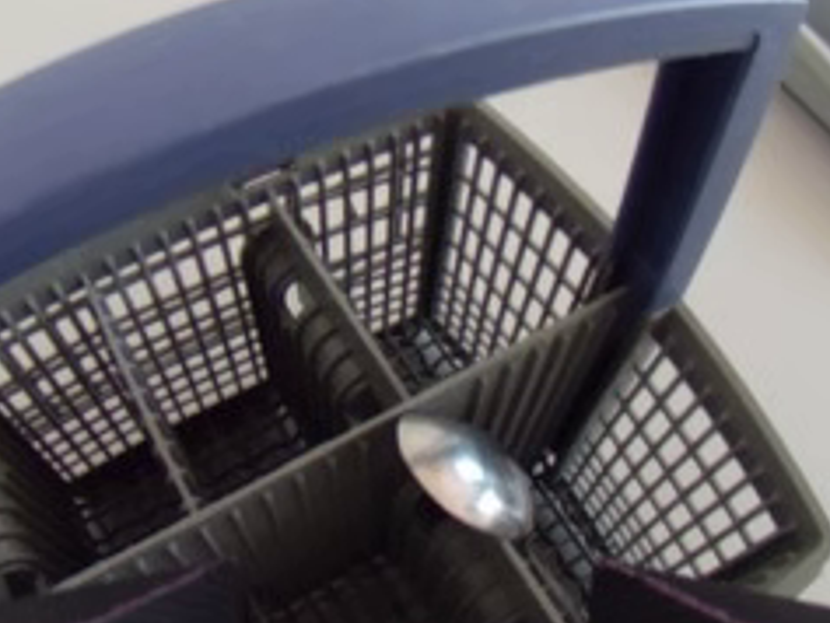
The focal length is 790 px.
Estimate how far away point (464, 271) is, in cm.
25.6
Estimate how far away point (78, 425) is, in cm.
22.3
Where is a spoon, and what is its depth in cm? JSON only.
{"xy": [471, 474], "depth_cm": 15.8}
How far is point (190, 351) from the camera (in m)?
0.235
